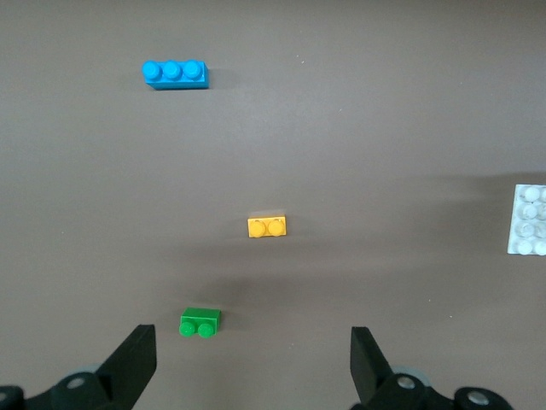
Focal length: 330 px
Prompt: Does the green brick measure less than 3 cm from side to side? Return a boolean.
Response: False

